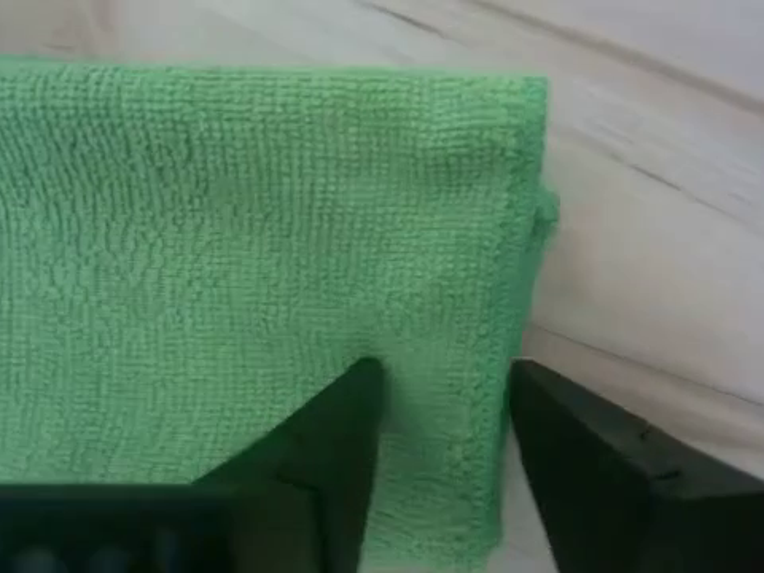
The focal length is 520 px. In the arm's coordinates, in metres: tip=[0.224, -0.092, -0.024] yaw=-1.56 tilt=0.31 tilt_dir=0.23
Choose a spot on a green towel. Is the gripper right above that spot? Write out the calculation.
Green towel: pixel (180, 233)
Going straight down, the gripper lands at: (445, 376)
Offset right in the image ≈ -0.054 m
Offset up in the image ≈ 0.030 m
Image right, in the arm's axes = (cos(yaw), sin(yaw)) = (cos(-1.56), sin(-1.56)) = (0.011, -1.000)
Image up, in the arm's axes = (-sin(yaw), cos(yaw)) = (1.000, 0.011)
Move = offset right * image right + offset up * image up = -0.054 * (0.011, -1.000) + 0.030 * (1.000, 0.011) = (0.029, 0.054) m
Goal = tip + move = (0.224, -0.092) + (0.029, 0.054) = (0.253, -0.038) m
Length of the move = sqrt(0.029^2 + 0.054^2) = 0.061 m
Lined up (within 0.02 m)? 0.061 >= 0.02, so no
